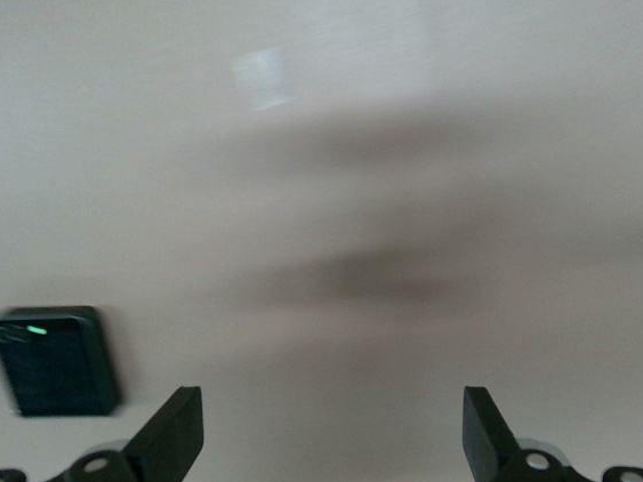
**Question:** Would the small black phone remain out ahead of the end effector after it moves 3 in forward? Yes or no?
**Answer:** yes

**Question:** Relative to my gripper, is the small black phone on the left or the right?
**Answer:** left

